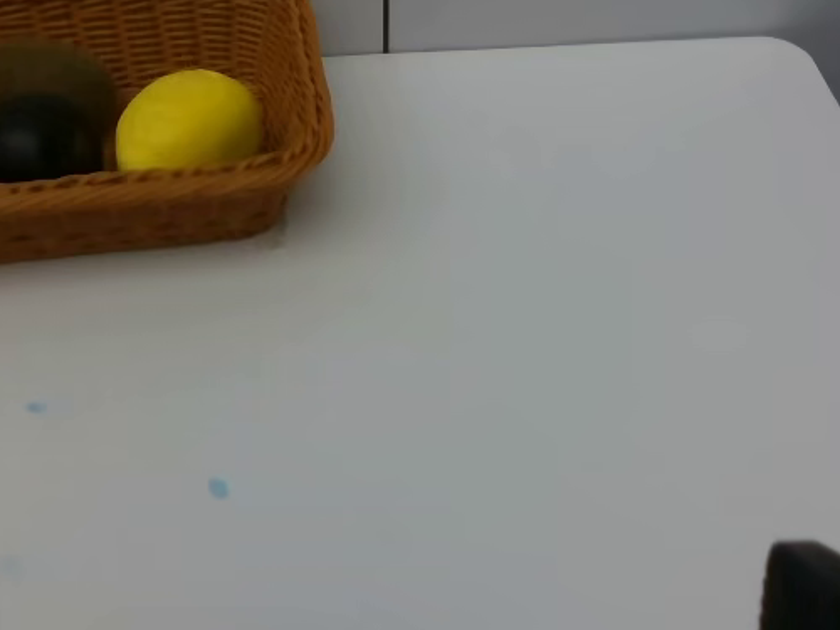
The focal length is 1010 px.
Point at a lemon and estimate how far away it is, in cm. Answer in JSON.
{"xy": [195, 116], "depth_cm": 51.7}
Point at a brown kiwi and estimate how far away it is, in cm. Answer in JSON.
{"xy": [24, 66], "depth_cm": 58.4}
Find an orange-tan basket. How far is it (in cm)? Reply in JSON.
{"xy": [244, 24], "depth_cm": 62.4}
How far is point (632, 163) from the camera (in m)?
0.590
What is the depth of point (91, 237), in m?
0.531
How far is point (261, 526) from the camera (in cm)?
43.6
